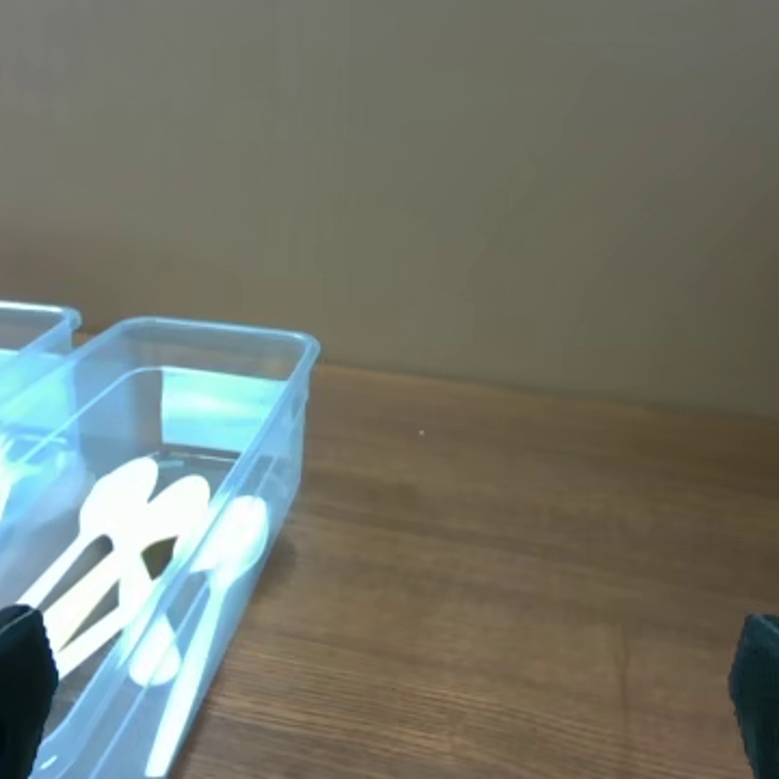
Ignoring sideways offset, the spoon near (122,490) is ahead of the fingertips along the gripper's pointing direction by 27.6 cm.
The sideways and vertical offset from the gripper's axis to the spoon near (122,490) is 16.0 cm left and 15.4 cm down.
